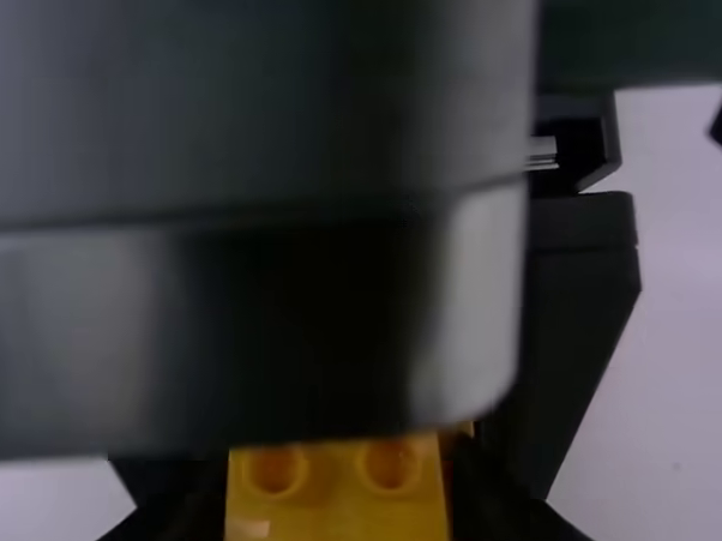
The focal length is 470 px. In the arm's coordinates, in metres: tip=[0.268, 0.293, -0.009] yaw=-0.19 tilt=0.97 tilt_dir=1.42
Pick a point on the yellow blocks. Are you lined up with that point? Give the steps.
Yellow blocks: at (338, 509)
Going straight down, the gripper lands at: (343, 465)
Gap right in the picture ≈ 0.000 m
Gap up in the picture ≈ -0.010 m
Picture right, in the arm's axes = (cos(yaw), sin(yaw)) = (cos(-0.19), sin(-0.19)) = (0.982, -0.189)
Picture up, in the arm's axes = (-sin(yaw), cos(yaw)) = (0.189, 0.982)
Move = gap right × picture right + gap up × picture up = 0.000 × (0.982, -0.189) + (-0.010) × (0.189, 0.982) = (-0.002, -0.010) m
Goal = tip + move = (0.268, 0.293) + (-0.002, -0.010) = (0.266, 0.283) m
Distance to move = √((-0.002)² + (-0.010)²) = 0.010 m
Lined up (within 0.02 m)? 0.010 < 0.02, so yes
